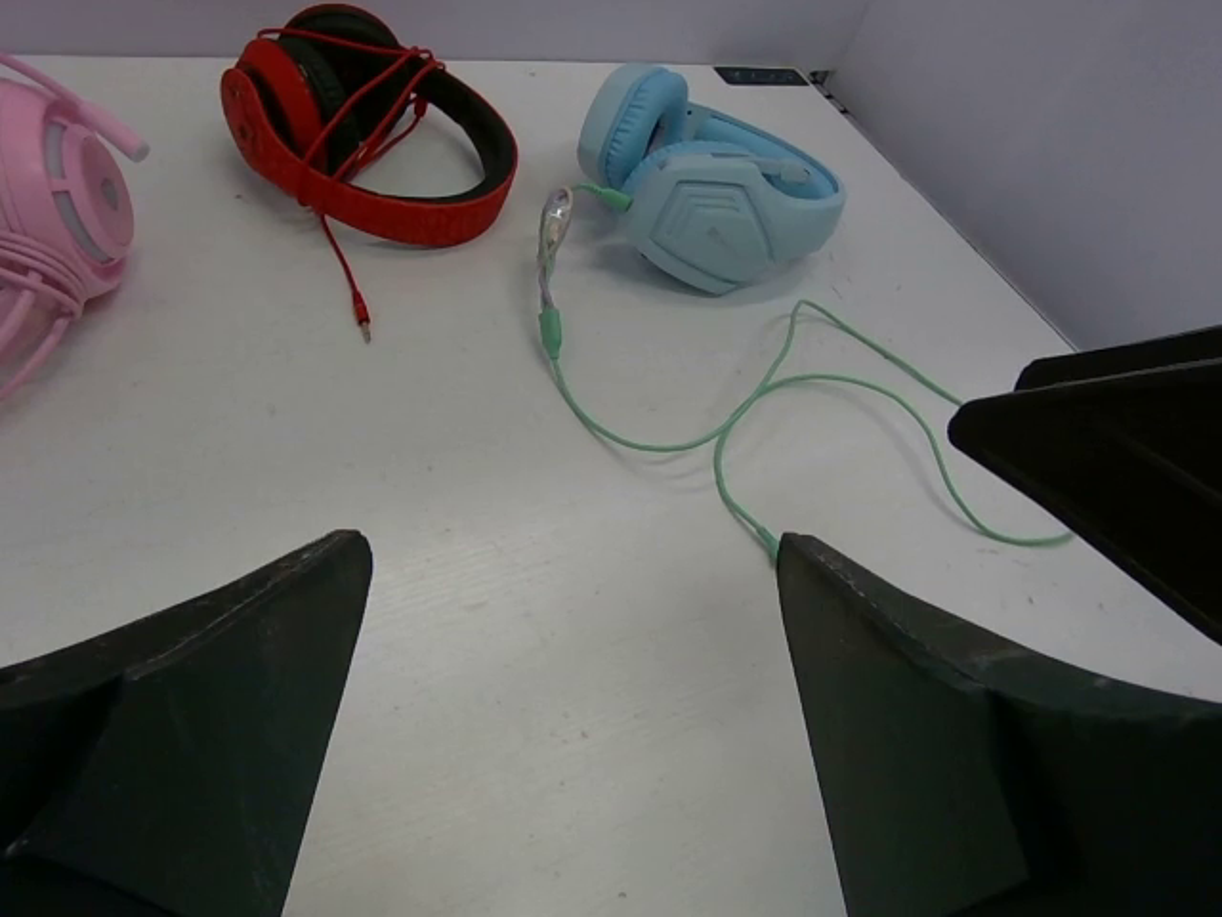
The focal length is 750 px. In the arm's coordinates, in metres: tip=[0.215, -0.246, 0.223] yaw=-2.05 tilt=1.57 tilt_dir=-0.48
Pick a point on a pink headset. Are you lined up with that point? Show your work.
Pink headset: pixel (65, 205)
Where the gripper would land if it went straight down: (446, 815)
Error right in the picture ≈ -0.221 m
Error up in the picture ≈ 0.235 m
Picture right, in the arm's axes = (cos(yaw), sin(yaw)) = (cos(-2.05), sin(-2.05)) = (-0.461, -0.887)
Picture up, in the arm's axes = (-sin(yaw), cos(yaw)) = (0.887, -0.461)
Move = error right · picture right + error up · picture up = -0.221 · (-0.461, -0.887) + 0.235 · (0.887, -0.461) = (0.310, 0.088) m
New position = tip + move = (0.215, -0.246) + (0.310, 0.088) = (0.525, -0.158) m
Distance to move = √(0.310² + 0.088²) = 0.322 m
Lined up (within 0.02 m)? 0.322 ≥ 0.02, so no
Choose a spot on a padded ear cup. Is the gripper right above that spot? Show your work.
Padded ear cup: pixel (329, 90)
Where the gripper would land if it went straight down: (446, 815)
Error right in the picture ≈ -0.132 m
Error up in the picture ≈ 0.376 m
Picture right, in the arm's axes = (cos(yaw), sin(yaw)) = (cos(-2.05), sin(-2.05)) = (-0.461, -0.887)
Picture up, in the arm's axes = (-sin(yaw), cos(yaw)) = (0.887, -0.461)
Move = error right · picture right + error up · picture up = -0.132 · (-0.461, -0.887) + 0.376 · (0.887, -0.461) = (0.394, -0.056) m
New position = tip + move = (0.215, -0.246) + (0.394, -0.056) = (0.609, -0.302) m
Distance to move = √(0.394² + (-0.056)²) = 0.398 m
Lined up (within 0.02 m)? 0.398 ≥ 0.02, so no
